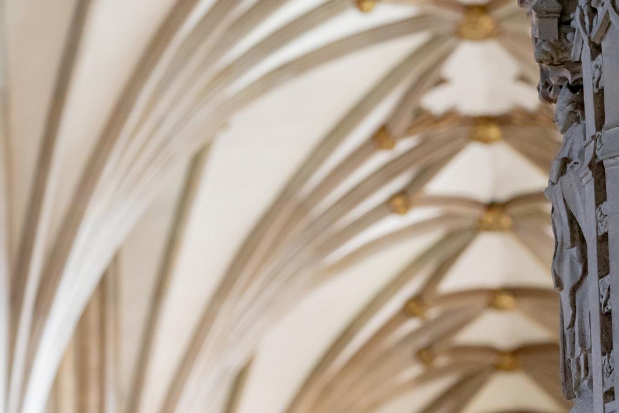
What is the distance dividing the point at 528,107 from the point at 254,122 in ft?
10.8

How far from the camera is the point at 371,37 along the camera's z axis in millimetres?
17760

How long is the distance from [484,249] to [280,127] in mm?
5073

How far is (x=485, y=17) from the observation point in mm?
18080

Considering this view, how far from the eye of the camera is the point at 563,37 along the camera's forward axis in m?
6.04

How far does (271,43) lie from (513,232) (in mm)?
6744

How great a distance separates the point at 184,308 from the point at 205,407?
1177 mm

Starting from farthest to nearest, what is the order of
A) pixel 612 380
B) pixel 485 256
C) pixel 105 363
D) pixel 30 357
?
pixel 485 256 → pixel 105 363 → pixel 30 357 → pixel 612 380

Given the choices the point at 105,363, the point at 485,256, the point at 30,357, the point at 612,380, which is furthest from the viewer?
the point at 485,256

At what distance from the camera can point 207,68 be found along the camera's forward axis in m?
16.2

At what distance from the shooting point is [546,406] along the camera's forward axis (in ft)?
94.1

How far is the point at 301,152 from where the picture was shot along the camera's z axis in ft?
64.0

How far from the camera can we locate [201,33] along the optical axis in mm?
16037

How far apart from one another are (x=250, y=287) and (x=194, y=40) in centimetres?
452

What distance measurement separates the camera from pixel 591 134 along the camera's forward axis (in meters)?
5.73

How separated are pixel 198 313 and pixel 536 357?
333 inches

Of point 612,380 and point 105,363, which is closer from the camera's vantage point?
point 612,380

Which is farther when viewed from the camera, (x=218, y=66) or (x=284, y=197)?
(x=284, y=197)

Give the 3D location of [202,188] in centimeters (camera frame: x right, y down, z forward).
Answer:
(-116, -19, 1922)

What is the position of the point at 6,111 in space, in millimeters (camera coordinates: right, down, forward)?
(-2661, -835, 15452)

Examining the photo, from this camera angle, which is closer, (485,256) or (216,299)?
(216,299)

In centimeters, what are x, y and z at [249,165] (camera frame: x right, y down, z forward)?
(-66, -46, 1938)

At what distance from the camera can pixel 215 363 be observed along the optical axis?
19.6m
